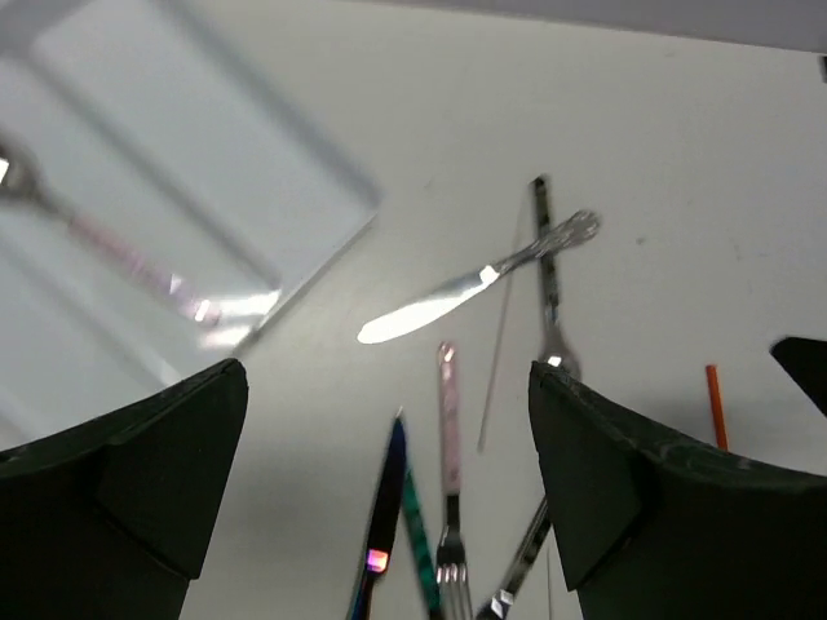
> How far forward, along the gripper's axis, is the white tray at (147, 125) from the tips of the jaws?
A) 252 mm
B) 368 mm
A)
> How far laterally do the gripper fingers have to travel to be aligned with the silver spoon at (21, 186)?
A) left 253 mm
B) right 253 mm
A)
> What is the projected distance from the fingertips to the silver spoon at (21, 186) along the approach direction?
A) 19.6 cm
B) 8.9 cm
A)
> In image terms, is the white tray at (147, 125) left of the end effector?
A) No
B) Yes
B)
